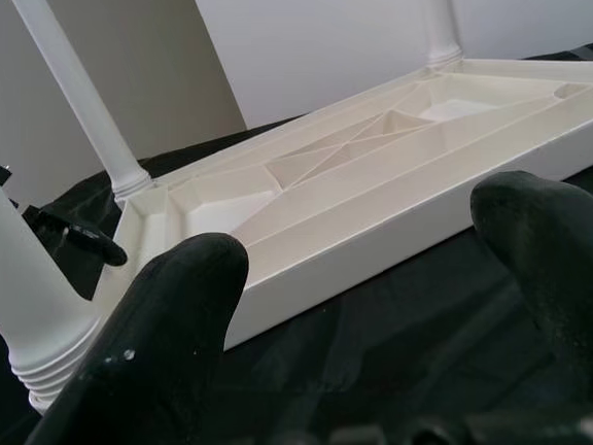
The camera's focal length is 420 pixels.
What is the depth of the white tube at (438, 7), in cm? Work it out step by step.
Actual size ≈ 3.8 cm
Edges: (422, 9), (450, 6)
Size in the image = √((450 - 422)² + (9 - 6)²) = 28 px
Distance = focal length × actual size / size in the image = 420 × 3.8 / 28 = 57.0 cm
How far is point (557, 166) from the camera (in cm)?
25.8
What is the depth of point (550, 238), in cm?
7.3
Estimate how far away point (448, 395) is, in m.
0.157
